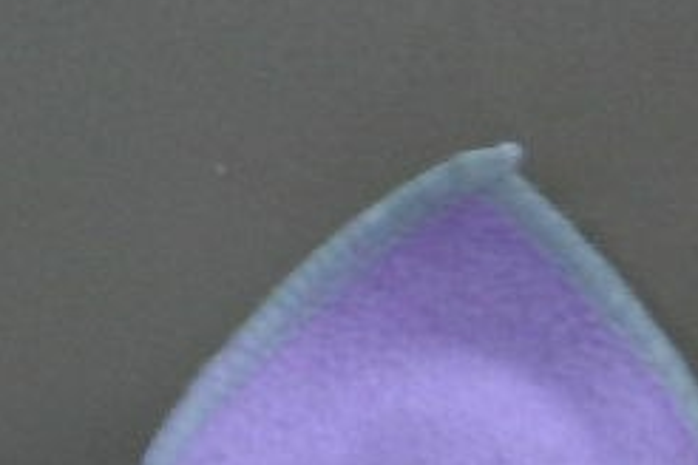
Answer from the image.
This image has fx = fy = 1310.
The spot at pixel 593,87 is 0.0 inches above the table.
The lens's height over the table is 7.2 inches.
